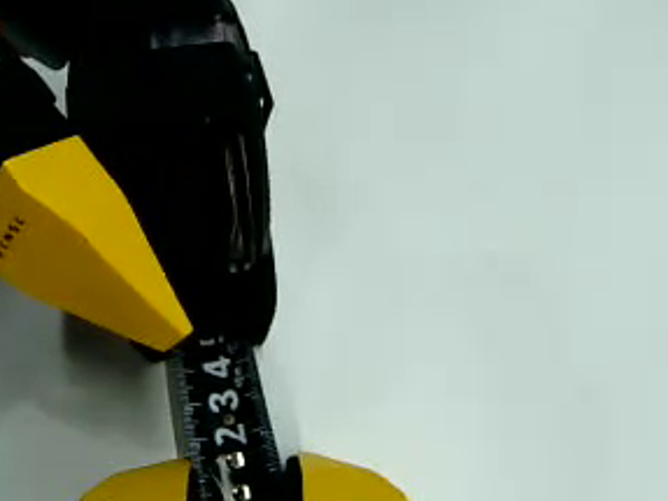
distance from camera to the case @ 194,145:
96mm
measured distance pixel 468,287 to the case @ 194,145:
111mm
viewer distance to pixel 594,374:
156mm
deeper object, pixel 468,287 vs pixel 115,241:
pixel 468,287
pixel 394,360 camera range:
153mm
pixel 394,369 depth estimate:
151mm
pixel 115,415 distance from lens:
132mm
